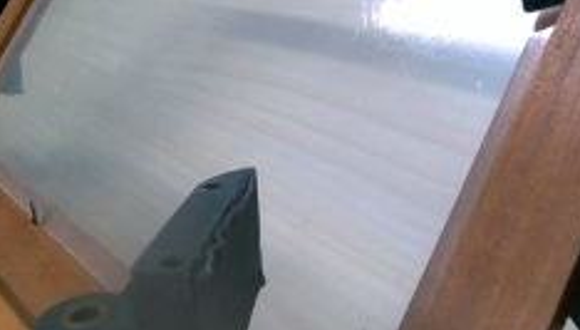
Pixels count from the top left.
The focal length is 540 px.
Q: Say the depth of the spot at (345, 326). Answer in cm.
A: About 16.0 cm
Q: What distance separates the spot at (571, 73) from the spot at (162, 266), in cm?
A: About 6.5 cm
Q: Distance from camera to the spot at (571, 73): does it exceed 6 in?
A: No
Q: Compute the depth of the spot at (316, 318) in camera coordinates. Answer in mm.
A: About 166 mm
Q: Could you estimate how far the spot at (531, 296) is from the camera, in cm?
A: About 7.0 cm
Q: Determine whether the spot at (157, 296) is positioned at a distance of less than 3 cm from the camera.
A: No
